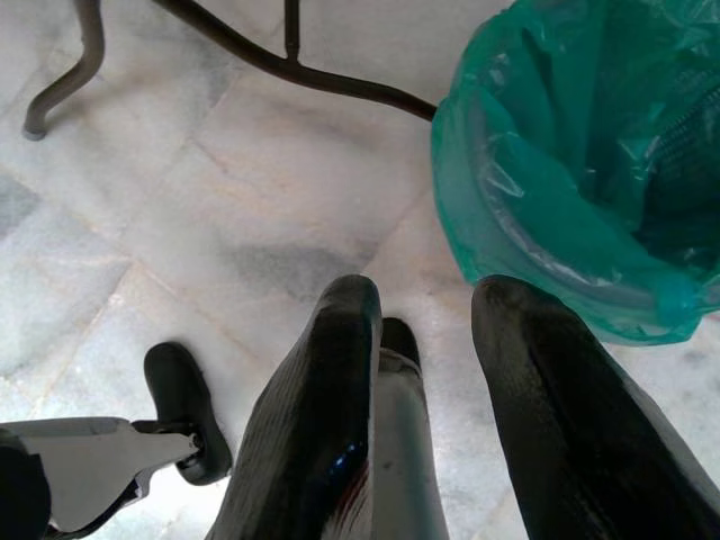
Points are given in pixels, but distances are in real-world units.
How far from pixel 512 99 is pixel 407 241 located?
0.293 m

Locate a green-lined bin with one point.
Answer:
[585, 158]

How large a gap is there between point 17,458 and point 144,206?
42.6cm

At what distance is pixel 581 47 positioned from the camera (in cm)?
37.2

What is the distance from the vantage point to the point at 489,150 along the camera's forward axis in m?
0.342

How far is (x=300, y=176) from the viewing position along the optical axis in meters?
0.648

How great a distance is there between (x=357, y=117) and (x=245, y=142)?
16.7cm

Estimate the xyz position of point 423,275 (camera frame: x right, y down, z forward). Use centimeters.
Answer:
(8.1, 1.3, 61.6)

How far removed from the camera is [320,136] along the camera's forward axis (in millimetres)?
653

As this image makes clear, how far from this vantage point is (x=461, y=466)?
58.6cm

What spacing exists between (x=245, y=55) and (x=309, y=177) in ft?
0.661

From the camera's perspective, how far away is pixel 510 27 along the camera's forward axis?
0.352 meters

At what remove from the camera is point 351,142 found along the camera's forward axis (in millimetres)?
648

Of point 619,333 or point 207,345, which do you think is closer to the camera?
point 619,333

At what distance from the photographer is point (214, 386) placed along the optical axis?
0.619 m

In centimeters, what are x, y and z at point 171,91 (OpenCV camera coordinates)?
(-29.2, -26.4, 68.3)

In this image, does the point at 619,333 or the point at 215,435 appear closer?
the point at 619,333

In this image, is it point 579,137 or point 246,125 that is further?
point 246,125
